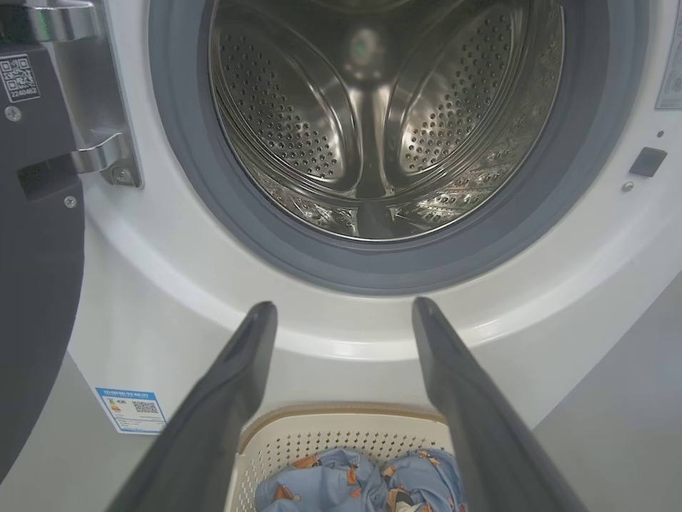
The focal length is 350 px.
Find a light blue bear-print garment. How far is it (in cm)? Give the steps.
Position in the image: (330, 482)
Endpoints: (265, 480), (382, 480)
Apparent size = 382 - 265 = 117 px
True size ≈ 13.9 cm
Distance = focal length · true size / apparent size = 350 · 13.9 / 117 = 41.6 cm
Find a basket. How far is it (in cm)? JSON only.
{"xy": [380, 430], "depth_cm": 43.6}
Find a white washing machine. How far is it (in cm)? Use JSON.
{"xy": [485, 153], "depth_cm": 57.4}
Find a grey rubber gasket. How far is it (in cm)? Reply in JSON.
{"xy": [415, 266], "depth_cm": 33.3}
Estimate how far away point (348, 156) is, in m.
0.590
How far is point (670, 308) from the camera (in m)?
0.918
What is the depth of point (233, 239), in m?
0.293
